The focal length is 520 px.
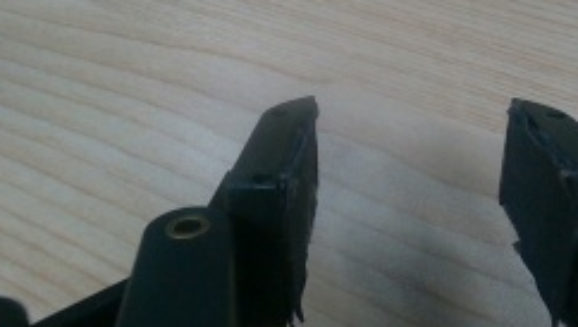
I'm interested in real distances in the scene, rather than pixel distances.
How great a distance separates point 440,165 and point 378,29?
50mm

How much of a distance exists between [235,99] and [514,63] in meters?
0.08

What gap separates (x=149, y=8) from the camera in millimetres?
170

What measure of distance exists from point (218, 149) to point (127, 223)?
28mm

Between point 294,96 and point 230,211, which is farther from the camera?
point 294,96

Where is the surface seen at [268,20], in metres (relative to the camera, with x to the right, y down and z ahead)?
(-0.006, -0.045, 0.163)

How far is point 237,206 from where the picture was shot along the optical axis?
0.07 metres

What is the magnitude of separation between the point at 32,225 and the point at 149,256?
0.08 metres

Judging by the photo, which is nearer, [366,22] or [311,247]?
[311,247]

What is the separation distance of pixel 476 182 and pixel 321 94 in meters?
0.05

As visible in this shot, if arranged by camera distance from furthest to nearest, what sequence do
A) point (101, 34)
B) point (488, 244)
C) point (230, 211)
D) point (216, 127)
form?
point (101, 34), point (216, 127), point (488, 244), point (230, 211)

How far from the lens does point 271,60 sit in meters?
0.15

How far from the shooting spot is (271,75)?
152mm

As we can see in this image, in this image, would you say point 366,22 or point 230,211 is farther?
point 366,22

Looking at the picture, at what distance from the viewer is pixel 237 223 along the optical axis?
0.250 feet

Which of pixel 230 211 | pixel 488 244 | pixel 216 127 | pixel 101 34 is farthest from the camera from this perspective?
pixel 101 34

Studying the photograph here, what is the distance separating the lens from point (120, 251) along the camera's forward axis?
0.433 ft

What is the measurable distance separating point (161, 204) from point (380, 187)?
0.181 ft

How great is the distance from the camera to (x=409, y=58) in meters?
0.15

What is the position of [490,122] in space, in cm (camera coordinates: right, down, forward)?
(5.5, -1.1, 13.6)

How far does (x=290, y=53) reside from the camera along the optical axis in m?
0.15

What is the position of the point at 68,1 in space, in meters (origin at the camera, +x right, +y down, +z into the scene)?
(-0.071, -0.054, 0.176)

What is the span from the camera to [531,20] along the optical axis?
0.15 metres
